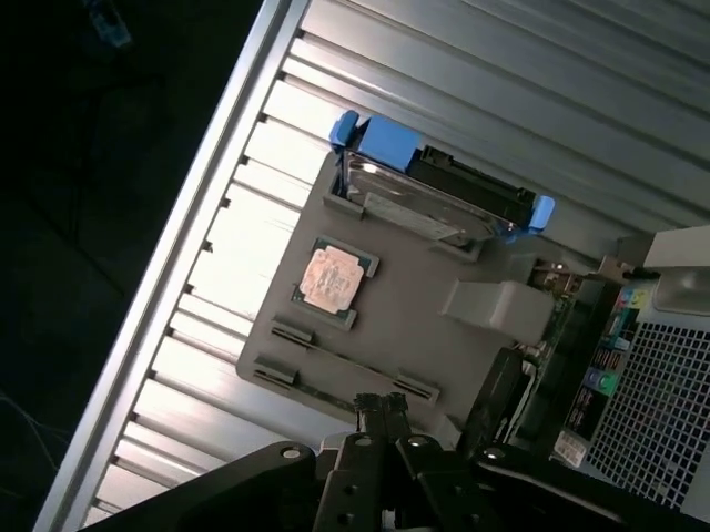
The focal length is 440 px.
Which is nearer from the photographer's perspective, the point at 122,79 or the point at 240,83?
the point at 240,83

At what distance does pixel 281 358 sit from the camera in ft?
1.189

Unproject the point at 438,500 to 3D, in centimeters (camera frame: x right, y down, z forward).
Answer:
(1.6, 4.2, 8.0)

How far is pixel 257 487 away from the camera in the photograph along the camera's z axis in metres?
0.089

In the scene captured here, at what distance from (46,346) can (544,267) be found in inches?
50.24

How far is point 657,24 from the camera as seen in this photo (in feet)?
1.231

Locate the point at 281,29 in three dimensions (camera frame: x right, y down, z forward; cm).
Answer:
(-6.2, -20.7, 37.0)

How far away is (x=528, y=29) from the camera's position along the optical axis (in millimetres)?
374

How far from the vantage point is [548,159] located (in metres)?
0.375

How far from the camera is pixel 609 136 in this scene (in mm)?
375

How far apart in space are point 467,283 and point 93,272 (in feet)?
3.627

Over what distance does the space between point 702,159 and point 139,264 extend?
1149 mm

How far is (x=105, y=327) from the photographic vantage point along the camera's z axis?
3.729 feet

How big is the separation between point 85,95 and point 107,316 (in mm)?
579

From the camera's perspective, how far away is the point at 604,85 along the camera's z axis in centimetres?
37.5

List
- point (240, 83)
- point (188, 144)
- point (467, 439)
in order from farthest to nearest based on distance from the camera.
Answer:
point (188, 144) → point (240, 83) → point (467, 439)

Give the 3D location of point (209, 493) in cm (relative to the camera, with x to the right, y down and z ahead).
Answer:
(-2.8, 4.3, 8.3)

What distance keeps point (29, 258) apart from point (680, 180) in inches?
54.04

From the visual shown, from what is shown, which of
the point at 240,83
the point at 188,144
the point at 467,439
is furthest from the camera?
the point at 188,144

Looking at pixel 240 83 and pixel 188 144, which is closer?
pixel 240 83

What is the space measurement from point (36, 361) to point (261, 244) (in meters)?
1.123

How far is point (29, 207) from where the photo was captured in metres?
1.132

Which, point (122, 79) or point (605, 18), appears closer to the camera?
point (605, 18)
